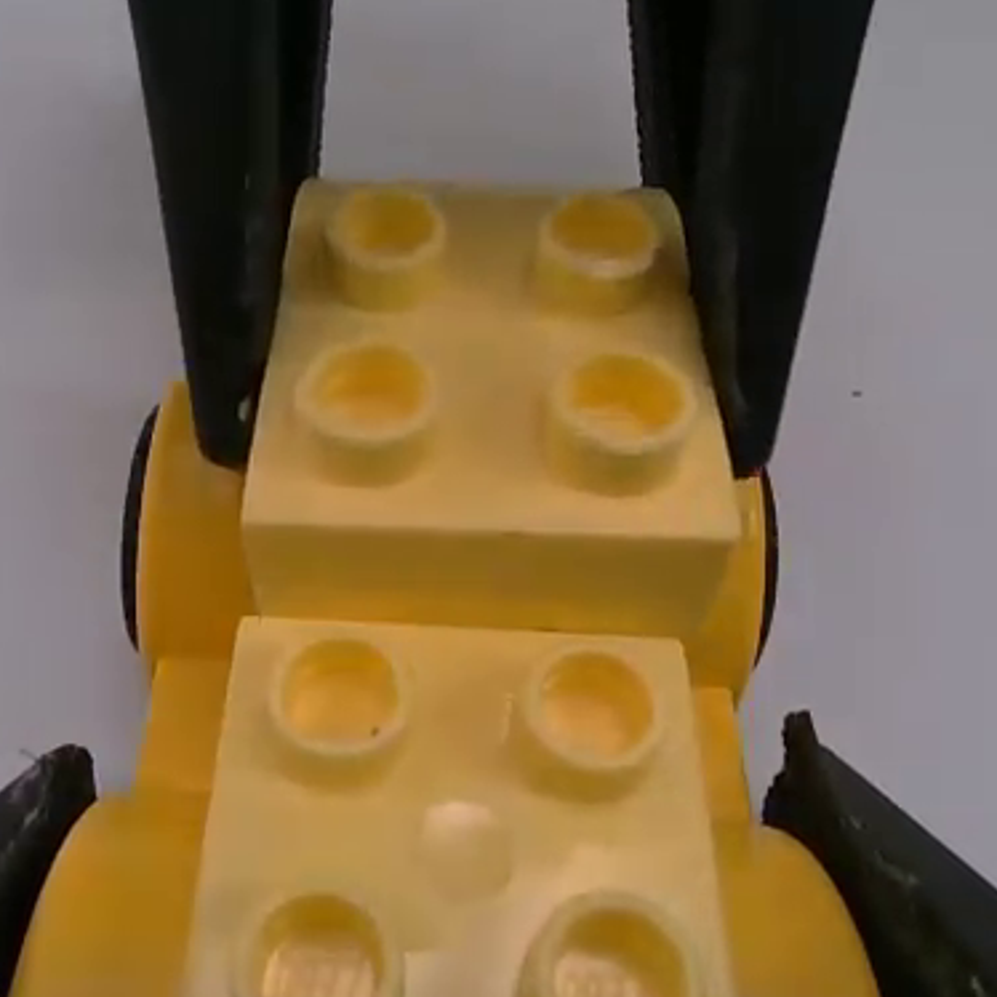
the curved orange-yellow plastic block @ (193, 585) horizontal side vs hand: Left
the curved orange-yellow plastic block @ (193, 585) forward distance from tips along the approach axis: 0.006 m
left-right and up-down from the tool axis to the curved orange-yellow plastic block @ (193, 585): Left: 0.019 m, up: 0.021 m
